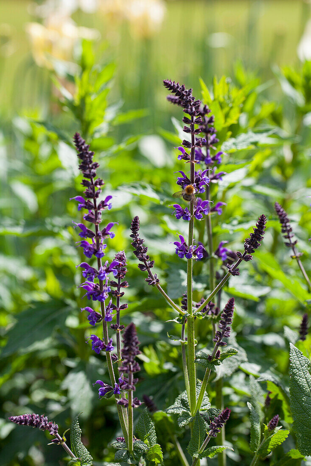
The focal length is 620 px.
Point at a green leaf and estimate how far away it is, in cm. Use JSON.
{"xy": [248, 141], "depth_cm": 61.1}
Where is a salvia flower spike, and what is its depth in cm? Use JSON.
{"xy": [101, 270], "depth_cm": 44.5}
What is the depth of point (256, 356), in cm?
61.0
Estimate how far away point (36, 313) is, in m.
0.690
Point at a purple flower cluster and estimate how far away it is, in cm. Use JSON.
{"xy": [129, 364], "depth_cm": 42.9}
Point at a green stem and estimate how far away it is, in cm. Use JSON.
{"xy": [189, 281], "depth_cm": 46.0}
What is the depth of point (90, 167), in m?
0.443
